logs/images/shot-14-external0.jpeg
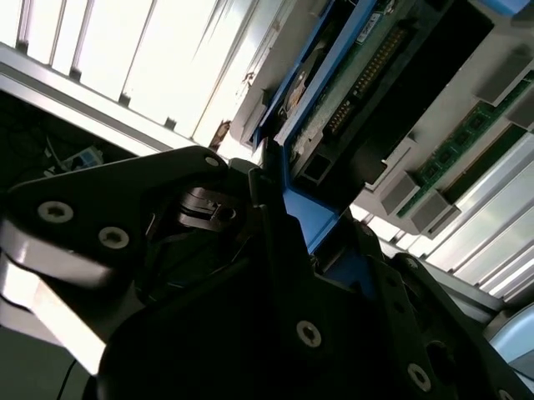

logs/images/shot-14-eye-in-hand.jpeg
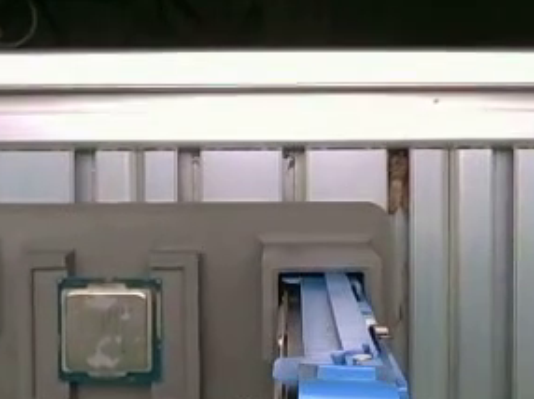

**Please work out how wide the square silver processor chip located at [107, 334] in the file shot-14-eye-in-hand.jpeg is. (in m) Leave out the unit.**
0.037

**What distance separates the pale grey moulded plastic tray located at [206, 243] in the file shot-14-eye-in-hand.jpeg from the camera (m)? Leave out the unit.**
0.273

